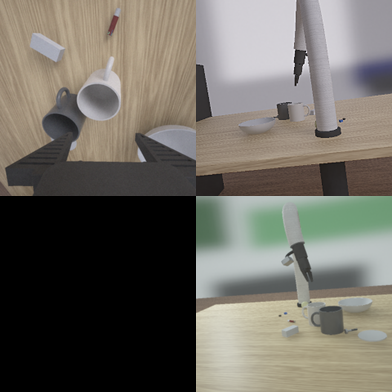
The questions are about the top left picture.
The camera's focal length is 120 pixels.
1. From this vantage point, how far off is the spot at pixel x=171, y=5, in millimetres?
About 205 millimetres.
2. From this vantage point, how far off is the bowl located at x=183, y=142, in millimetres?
About 330 millimetres.
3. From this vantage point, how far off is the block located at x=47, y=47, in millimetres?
About 244 millimetres.
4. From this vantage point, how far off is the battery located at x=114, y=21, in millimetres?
About 218 millimetres.
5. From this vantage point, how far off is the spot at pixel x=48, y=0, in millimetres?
About 226 millimetres.
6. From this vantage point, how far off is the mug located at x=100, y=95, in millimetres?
About 302 millimetres.
